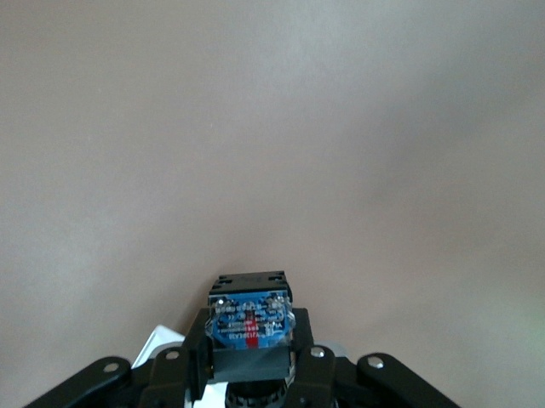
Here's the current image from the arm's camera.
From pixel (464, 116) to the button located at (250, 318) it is 0.395 meters.
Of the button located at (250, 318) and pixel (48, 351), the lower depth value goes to the button located at (250, 318).
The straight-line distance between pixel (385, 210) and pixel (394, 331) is 0.173 meters.
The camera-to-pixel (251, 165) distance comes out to 0.399 meters.
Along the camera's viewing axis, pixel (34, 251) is 0.398 meters out.
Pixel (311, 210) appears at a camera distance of 0.414 meters.
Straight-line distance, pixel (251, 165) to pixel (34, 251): 0.285 meters.
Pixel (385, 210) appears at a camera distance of 0.420 meters.
